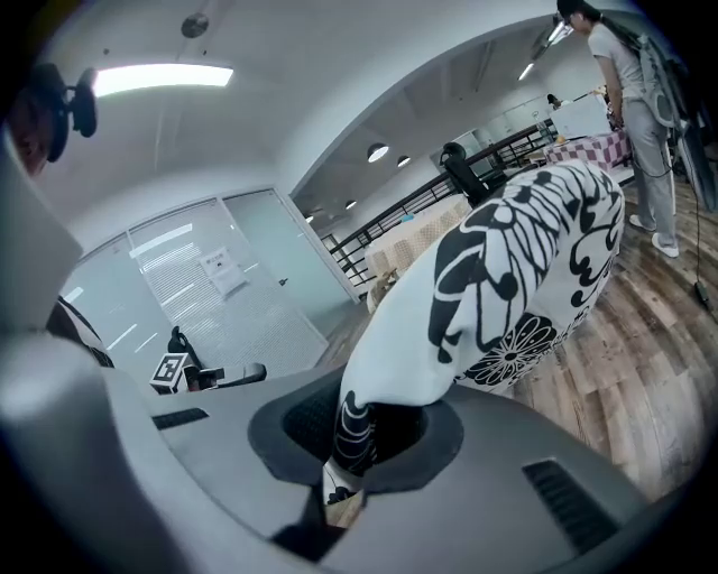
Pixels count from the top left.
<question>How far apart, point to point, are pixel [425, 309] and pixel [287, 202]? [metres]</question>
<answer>3.005 metres</answer>
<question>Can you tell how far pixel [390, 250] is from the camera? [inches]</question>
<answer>44.4 inches</answer>
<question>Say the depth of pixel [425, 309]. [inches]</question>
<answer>2.5 inches</answer>
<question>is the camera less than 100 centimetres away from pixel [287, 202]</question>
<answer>no</answer>
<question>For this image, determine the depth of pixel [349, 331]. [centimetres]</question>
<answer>218.0 centimetres</answer>
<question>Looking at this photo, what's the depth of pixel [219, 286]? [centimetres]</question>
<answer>143.9 centimetres</answer>
